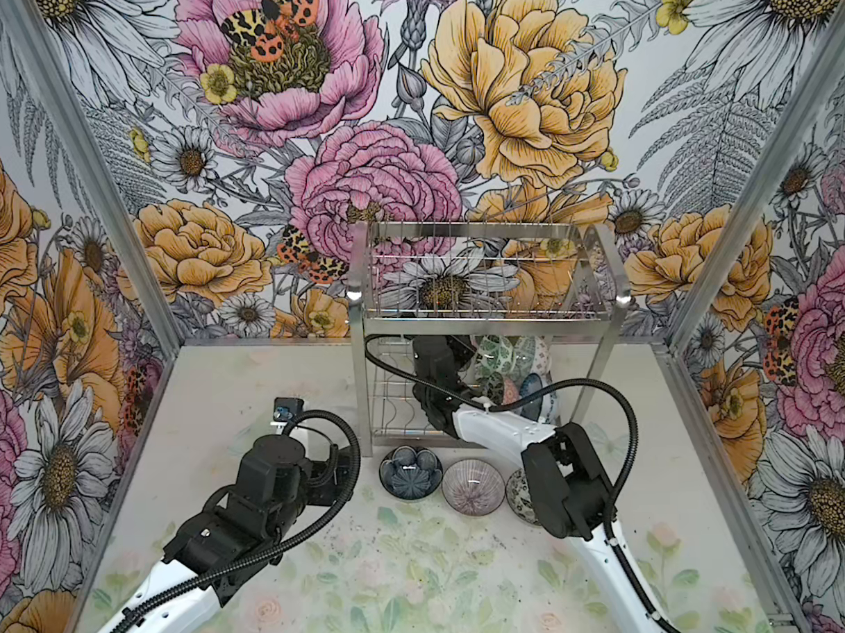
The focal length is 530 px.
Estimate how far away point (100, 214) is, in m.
0.961
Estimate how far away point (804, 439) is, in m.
0.896
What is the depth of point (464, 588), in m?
0.875
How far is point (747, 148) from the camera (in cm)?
93.4
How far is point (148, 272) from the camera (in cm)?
109.3
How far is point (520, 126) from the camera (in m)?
0.904
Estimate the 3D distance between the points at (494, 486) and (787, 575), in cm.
54.0
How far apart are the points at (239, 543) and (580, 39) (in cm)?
86.3
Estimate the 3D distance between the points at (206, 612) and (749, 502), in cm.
101.1
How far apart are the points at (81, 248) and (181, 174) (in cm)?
21.7
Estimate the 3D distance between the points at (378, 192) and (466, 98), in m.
0.221
